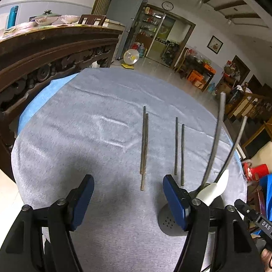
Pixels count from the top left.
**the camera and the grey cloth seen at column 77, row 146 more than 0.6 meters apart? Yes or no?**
No

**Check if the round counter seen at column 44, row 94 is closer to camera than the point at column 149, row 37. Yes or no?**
Yes

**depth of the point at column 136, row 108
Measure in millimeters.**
402 millimeters or so.

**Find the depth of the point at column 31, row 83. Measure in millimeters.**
It's about 256 millimeters away.

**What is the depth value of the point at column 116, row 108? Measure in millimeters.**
The camera is 366 millimeters from the point at column 116, row 108.

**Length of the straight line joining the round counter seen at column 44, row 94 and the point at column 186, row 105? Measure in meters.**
It's about 0.591 meters.

